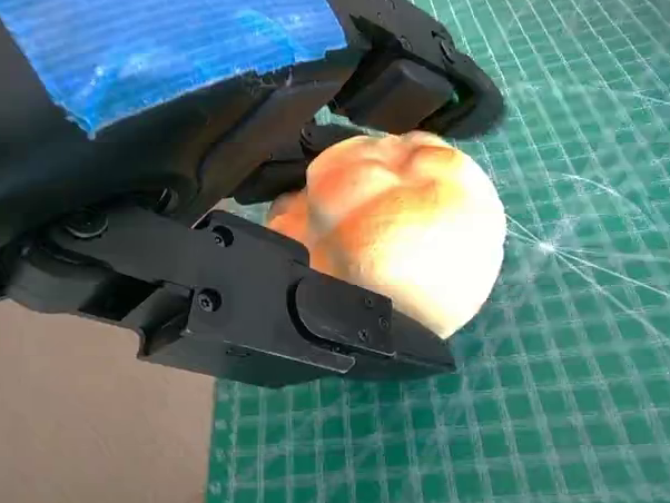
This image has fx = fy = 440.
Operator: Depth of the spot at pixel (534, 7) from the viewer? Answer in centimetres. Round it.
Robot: 22
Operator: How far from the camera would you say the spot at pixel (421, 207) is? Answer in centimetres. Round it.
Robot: 11
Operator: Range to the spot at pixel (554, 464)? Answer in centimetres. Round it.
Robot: 12
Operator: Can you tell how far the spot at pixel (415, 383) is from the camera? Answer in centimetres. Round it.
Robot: 14
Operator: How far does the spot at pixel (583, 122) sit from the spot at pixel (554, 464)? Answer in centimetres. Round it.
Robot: 13
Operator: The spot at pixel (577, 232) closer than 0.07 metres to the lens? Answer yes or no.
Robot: no
